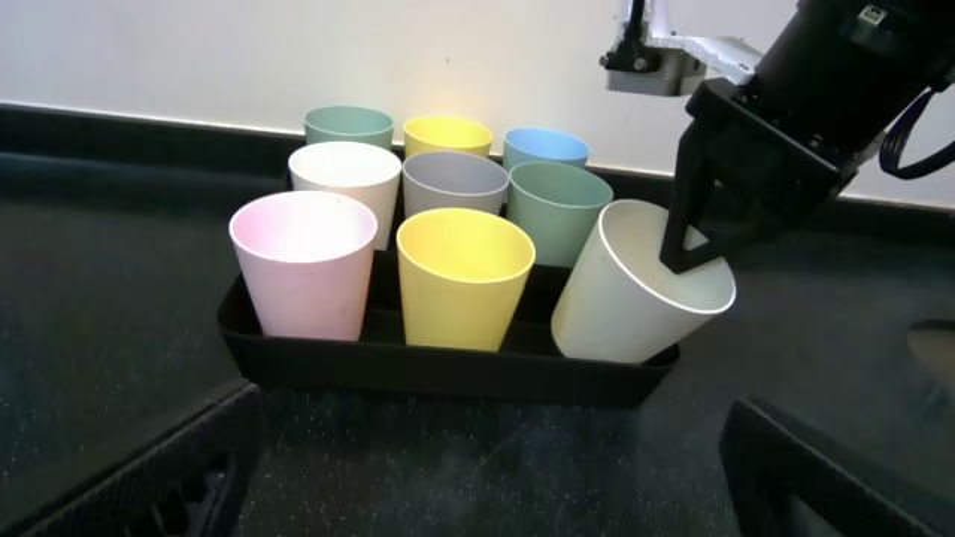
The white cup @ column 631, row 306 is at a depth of 249 mm.
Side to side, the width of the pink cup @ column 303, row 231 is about 67 mm.
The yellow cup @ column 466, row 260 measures 66 mm across.
